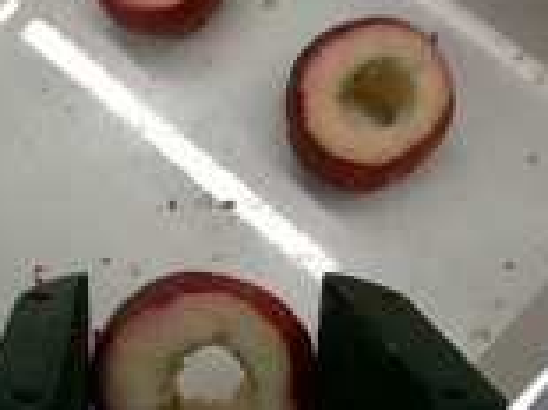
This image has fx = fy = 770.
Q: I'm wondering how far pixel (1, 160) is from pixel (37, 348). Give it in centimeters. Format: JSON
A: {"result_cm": 9.6}
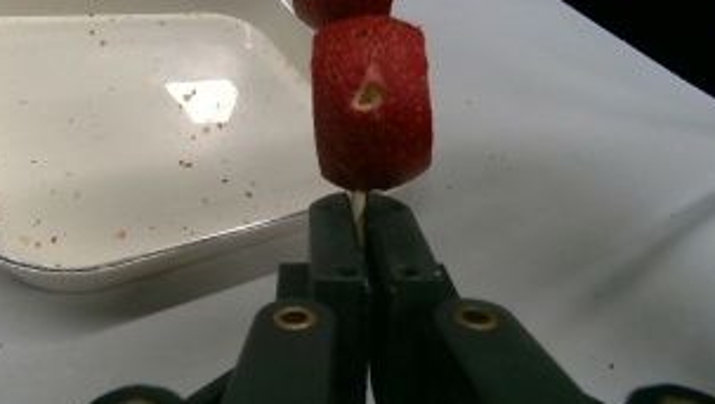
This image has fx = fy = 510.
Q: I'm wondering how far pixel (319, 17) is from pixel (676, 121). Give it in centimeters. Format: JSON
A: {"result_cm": 33.4}
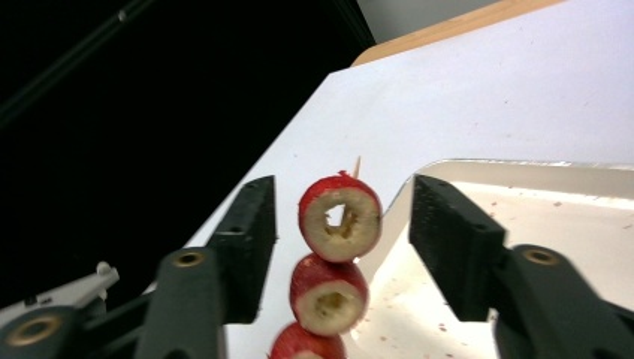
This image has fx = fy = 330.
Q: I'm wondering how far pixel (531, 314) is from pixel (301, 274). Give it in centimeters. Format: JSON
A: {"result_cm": 7.7}
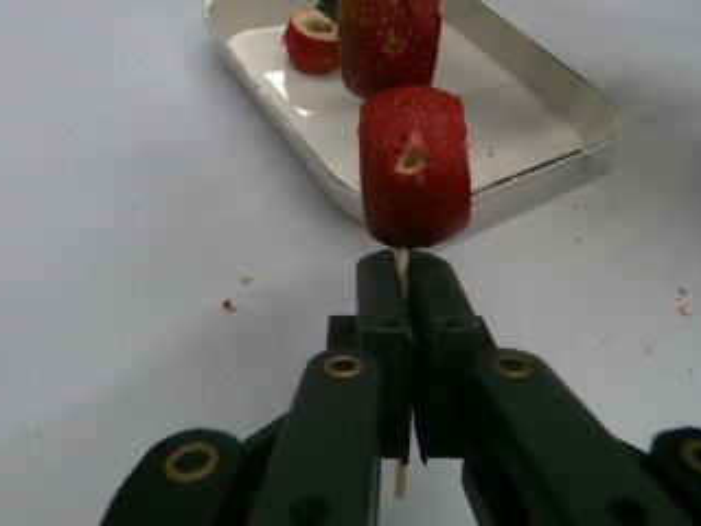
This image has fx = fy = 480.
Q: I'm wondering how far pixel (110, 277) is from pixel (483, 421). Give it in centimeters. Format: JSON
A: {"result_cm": 11.6}
